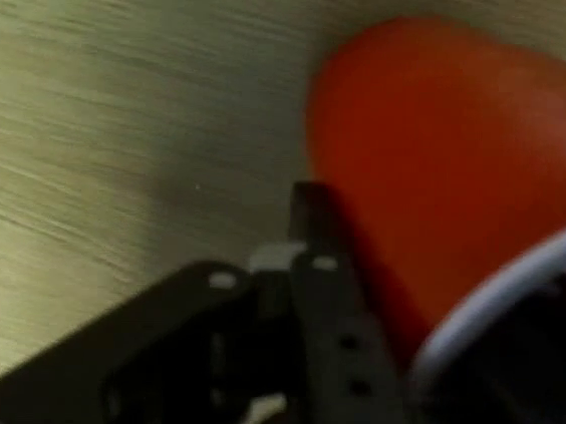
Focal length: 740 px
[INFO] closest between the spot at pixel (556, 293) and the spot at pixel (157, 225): the spot at pixel (556, 293)
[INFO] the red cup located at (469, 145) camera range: 136 mm
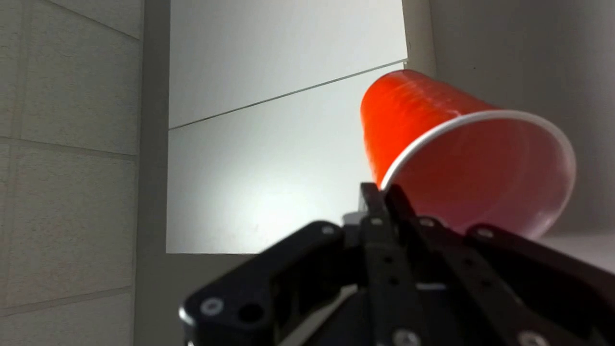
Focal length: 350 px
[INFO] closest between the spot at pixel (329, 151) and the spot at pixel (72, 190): the spot at pixel (329, 151)
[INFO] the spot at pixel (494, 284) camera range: 88 mm
